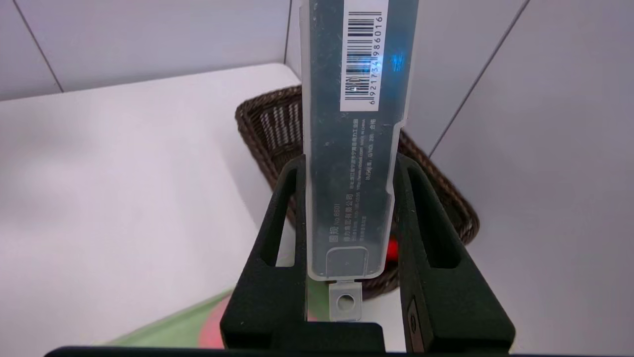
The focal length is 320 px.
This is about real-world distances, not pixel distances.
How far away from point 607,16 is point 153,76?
0.62 metres

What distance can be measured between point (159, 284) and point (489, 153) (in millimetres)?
387

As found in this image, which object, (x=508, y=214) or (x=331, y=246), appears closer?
(x=331, y=246)

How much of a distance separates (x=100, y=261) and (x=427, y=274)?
0.40 metres

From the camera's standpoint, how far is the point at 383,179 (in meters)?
0.12

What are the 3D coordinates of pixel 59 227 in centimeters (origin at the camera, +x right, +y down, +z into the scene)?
(-31.0, 5.5, 37.8)

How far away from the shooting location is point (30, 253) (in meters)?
0.35

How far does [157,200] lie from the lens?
424mm

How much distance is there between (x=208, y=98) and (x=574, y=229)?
546 mm

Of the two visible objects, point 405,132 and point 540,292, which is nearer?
point 540,292

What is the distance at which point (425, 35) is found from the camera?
36.5cm

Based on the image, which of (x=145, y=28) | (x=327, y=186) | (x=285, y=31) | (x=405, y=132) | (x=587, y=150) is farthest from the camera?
(x=285, y=31)

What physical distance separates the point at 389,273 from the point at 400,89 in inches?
9.38

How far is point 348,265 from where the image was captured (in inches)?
5.39

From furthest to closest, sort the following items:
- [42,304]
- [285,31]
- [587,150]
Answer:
[285,31]
[42,304]
[587,150]

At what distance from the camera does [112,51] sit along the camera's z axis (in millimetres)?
516

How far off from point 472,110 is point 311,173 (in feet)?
0.95

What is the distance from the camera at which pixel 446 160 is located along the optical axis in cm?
39.1

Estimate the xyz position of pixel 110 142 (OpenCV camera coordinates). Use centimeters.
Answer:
(-30.8, -5.7, 47.0)

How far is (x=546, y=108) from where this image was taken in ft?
0.91

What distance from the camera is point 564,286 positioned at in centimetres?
30.7

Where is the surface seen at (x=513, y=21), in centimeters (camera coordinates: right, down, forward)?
(17.2, -14.1, 28.1)

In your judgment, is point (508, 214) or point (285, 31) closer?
point (508, 214)
